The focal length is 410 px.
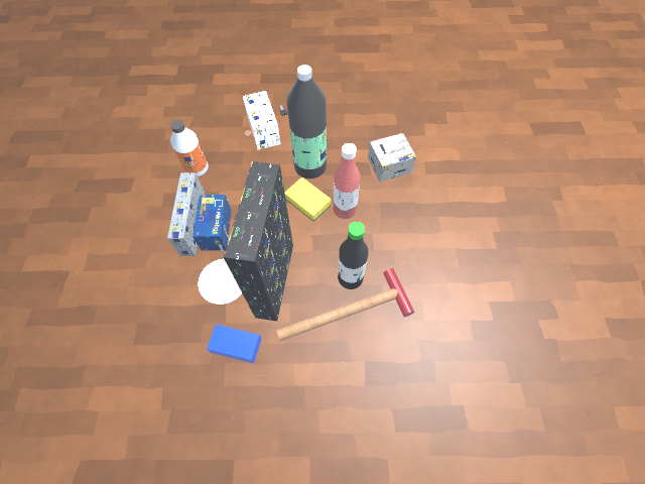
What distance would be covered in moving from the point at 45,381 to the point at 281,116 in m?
0.873

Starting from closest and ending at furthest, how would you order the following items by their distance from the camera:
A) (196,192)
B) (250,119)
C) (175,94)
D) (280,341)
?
(280,341)
(196,192)
(250,119)
(175,94)

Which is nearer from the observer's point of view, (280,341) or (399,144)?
(280,341)

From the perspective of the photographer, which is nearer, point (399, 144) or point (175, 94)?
point (399, 144)

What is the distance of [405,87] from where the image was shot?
1.246 m

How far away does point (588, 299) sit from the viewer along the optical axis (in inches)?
36.38

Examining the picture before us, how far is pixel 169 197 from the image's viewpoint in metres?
1.069

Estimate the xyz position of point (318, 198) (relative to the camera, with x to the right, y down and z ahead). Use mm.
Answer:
(-9, -110, 1024)

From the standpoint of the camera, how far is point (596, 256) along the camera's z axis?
97.4 centimetres

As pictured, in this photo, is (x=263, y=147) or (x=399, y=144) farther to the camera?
(x=263, y=147)

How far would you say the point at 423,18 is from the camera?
1398mm

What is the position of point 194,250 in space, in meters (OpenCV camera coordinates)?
(-0.307, 0.020, 0.977)

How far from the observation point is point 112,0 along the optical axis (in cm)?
146.8

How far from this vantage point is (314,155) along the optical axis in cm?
101.2

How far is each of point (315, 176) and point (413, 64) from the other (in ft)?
1.759

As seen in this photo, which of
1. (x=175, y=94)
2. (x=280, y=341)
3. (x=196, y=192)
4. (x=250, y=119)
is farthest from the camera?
(x=175, y=94)

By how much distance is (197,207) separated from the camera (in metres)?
1.001

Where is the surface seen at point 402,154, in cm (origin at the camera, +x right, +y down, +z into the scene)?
(20.4, -22.2, 104.0)

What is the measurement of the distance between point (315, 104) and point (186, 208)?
375 mm

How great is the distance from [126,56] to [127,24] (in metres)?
0.168

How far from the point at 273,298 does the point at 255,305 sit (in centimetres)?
3.9

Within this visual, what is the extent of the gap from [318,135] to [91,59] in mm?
891

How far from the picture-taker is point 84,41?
1363 millimetres
